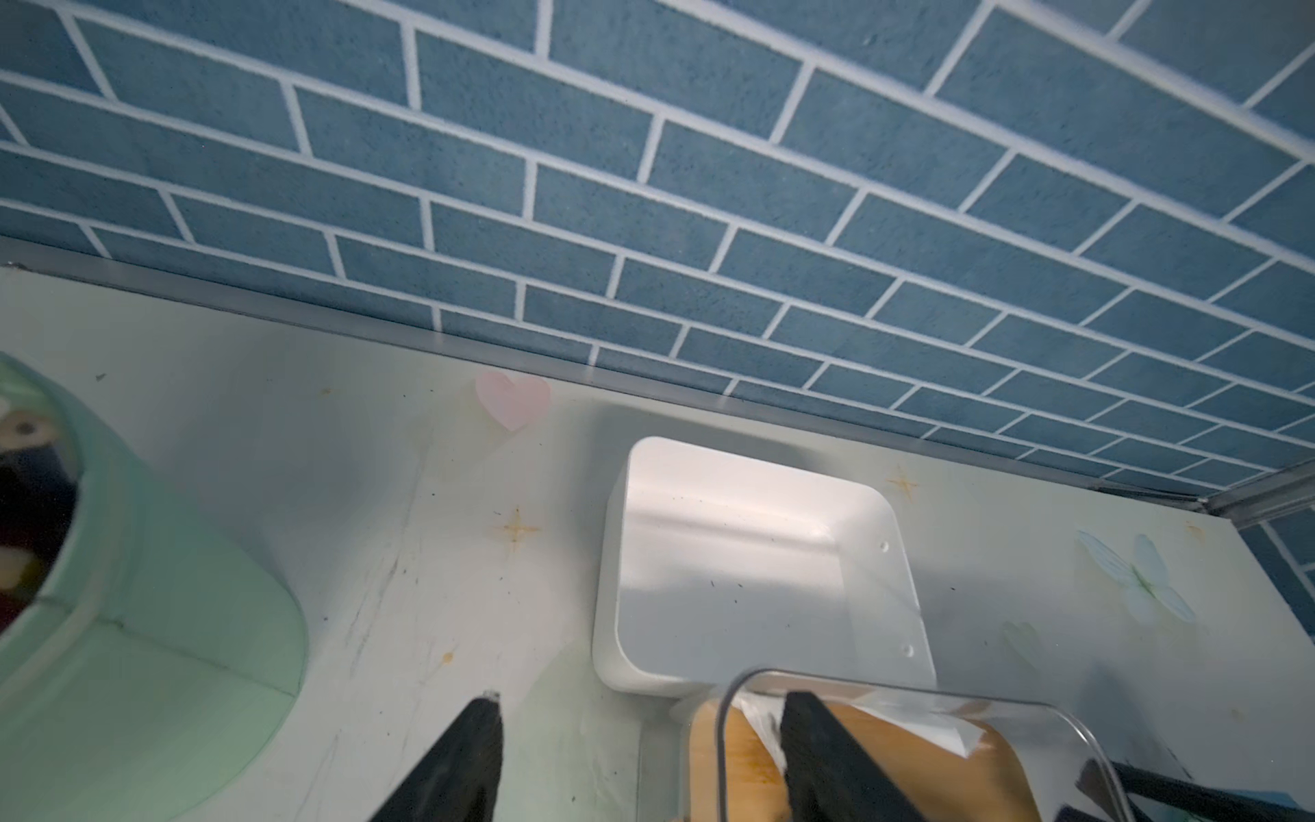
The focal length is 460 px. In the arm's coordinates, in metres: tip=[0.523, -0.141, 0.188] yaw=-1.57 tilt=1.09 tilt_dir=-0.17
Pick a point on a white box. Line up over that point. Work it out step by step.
White box: at (755, 563)
Where the gripper would land: (536, 745)
Offset right in the picture ~ 0.137 m
Offset up in the picture ~ 0.102 m
Picture right, in the arm's axes = (cos(yaw), sin(yaw)) = (cos(-1.57), sin(-1.57)) = (0.001, -1.000)
Picture up, in the arm's axes = (-sin(yaw), cos(yaw)) = (1.000, 0.001)
Move = offset right * picture right + offset up * picture up = 0.137 * (0.001, -1.000) + 0.102 * (1.000, 0.001) = (0.102, -0.137) m
Goal = tip + move = (0.523, -0.141) + (0.102, -0.137) = (0.625, -0.278) m
Length of the move = sqrt(0.102**2 + (-0.137)**2) = 0.171 m
Already lined up (within 0.02 m)? 0.171 >= 0.02, so no
